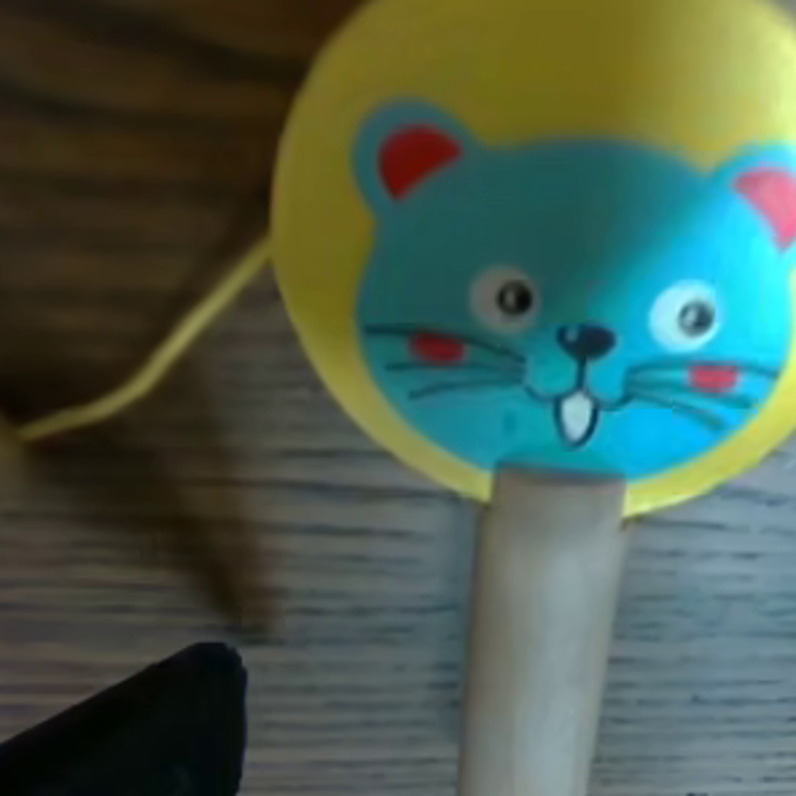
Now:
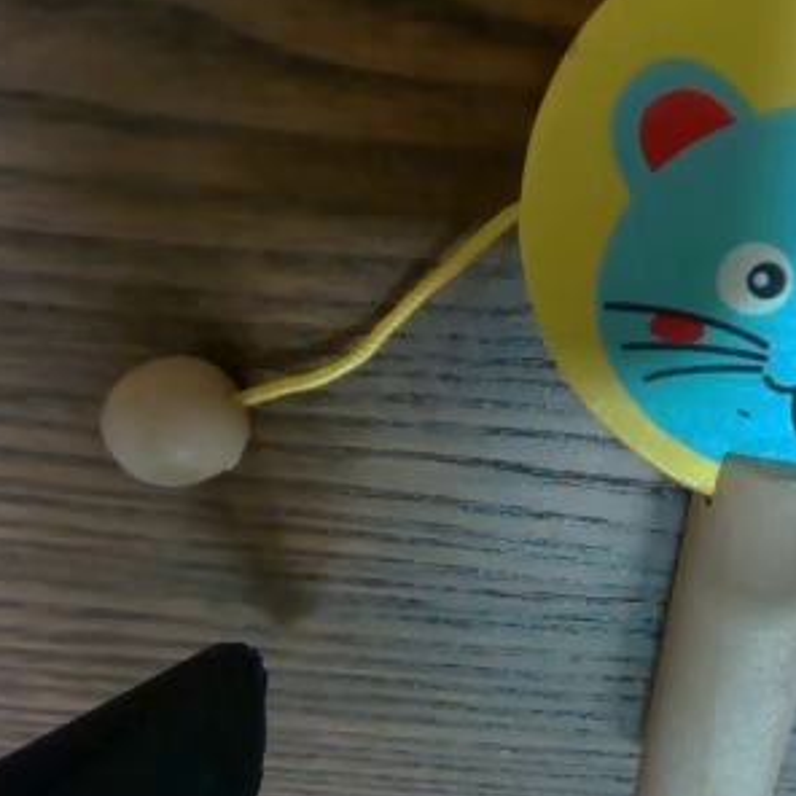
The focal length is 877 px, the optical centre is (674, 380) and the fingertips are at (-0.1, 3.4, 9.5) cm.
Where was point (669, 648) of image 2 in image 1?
[473, 652]
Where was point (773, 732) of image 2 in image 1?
[573, 726]
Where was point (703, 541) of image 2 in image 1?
[488, 547]
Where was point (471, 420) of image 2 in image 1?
[266, 444]
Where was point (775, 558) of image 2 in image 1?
[555, 559]
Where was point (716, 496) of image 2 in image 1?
[492, 503]
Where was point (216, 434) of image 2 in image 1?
out of view
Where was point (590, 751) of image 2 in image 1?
[424, 759]
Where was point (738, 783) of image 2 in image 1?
[546, 778]
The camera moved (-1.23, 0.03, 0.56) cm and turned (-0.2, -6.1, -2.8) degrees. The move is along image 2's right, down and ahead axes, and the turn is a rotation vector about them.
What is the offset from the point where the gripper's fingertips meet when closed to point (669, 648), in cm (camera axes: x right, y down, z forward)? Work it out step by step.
Same point in image 1: (473, 652)
Lens distortion: small
Corrected for the turn = (473, 652) rotated by (0.2, 6.1, 2.8) degrees = (557, 636)
Disparity in x = 557 − 669 = -112 px
Pixels from centre = 557 − 674 = -117 px
Depth = (focal length × move right − pixels from centre × move ahead) / disparity = (877 × (-1.23) − (-117) × 0.56) / (-112) = (-1078.71 − (-65.52)) / (-112) = -1013.19 / (-112) = 9.0 cm
Right of the camera = (x − centre x) × depth / focal length = (669 − 674) × 9.0 / 877 = -0.1 cm
Down from the camera = (y − centre y) × depth / focal length = (648 − 380) × 9.0 / 877 = 2.8 cm
From the fingertips = (right, down, depth) − fingertips = (-0.1, 2.8, 9.0) − (-0.1, 3.4, 9.5) = (0.0, -0.6, -0.5) cm
Between the fingers? yes
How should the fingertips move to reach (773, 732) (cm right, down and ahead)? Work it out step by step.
Same point in image 1: (573, 726)
Lens distortion: small
Corrected for the turn = (573, 726) rotated by (0.2, 6.1, 2.8) degrees = (650, 717)
Disparity in x = 650 − 773 = -123 px
Pixels from centre = 650 − 674 = -24 px
Depth = (focal length × move right − pixels from centre × move ahead) / disparity = (877 × (-1.23) − (-24) × 0.56) / (-123) = (-1078.71 − (-13.44)) / (-123) = -1065.27 / (-123) = 8.7 cm
Right of the camera = (x − centre x) × depth / focal length = (773 − 674) × 8.7 / 877 = 1.0 cm
Down from the camera = (y − centre y) × depth / focal length = (732 − 380) × 8.7 / 877 = 3.5 cm
From the fingertips = (right, down, depth) − fingertips = (1.0, 3.5, 8.7) − (-0.1, 3.4, 9.5) = (1.1, 0.1, -0.8) cm
Between the fingers? yes
